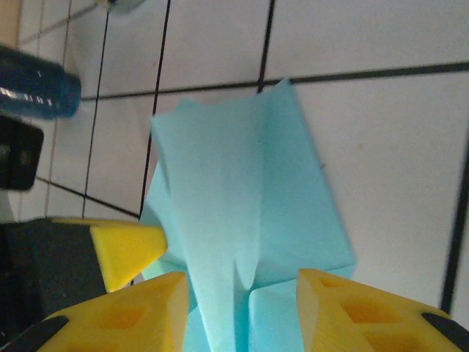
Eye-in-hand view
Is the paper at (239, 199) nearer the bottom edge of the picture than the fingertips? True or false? false
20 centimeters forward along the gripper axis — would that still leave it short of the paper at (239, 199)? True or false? false
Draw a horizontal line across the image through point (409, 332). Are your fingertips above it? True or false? true
